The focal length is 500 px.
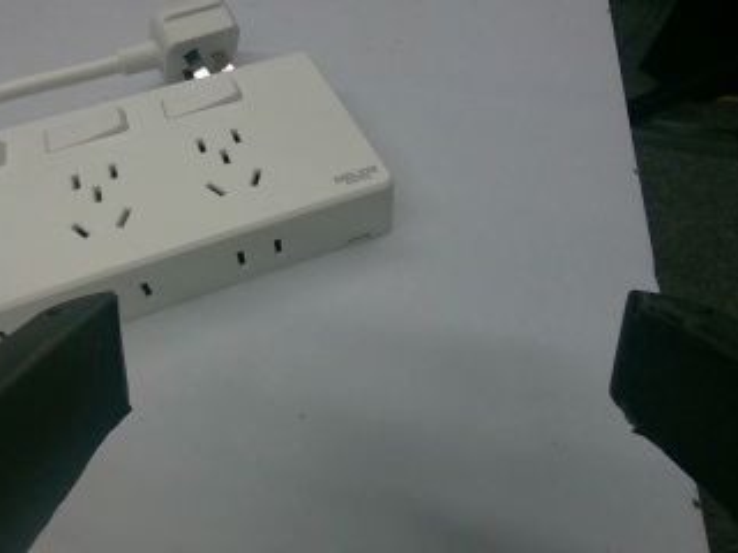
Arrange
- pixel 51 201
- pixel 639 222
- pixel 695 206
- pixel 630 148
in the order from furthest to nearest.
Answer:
1. pixel 695 206
2. pixel 630 148
3. pixel 639 222
4. pixel 51 201

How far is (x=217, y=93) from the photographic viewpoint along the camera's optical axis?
0.616 feet

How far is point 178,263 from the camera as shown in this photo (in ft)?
0.492

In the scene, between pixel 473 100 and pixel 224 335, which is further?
pixel 473 100

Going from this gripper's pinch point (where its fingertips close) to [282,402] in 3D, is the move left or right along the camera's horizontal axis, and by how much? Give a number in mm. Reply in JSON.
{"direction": "left", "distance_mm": 23}

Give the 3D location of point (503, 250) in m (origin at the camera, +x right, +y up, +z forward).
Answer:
(0.047, 0.009, 0.183)

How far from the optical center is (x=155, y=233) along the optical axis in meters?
0.149

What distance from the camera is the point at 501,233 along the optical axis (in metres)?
0.187

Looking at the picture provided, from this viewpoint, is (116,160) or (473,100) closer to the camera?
(116,160)

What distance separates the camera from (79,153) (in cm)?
16.9

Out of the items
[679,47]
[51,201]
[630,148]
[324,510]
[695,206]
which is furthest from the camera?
[679,47]

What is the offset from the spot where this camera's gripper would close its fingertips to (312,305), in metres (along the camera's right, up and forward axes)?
(-0.017, -0.003, 0.053)

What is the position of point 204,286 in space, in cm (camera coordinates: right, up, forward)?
(-5.5, -0.3, 16.3)

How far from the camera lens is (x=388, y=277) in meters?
0.174

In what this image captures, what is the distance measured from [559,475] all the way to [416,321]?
0.058 metres

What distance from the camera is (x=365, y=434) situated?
14.2 cm

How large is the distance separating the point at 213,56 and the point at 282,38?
0.053 metres

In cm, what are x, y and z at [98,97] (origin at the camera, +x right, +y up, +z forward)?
(-13.1, 8.6, 22.9)

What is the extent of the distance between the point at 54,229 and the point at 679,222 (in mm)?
1126

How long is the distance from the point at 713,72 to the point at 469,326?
1.225 m

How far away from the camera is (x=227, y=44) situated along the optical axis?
22.1cm

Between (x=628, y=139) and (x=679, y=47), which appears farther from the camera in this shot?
(x=679, y=47)

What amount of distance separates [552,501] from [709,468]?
0.210 ft

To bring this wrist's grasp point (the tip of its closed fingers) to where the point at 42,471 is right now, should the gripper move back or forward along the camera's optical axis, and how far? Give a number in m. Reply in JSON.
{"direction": "back", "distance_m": 0.048}

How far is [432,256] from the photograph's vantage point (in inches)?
7.07

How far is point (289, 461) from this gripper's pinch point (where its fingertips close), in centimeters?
5.4

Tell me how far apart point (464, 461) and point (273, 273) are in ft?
0.280
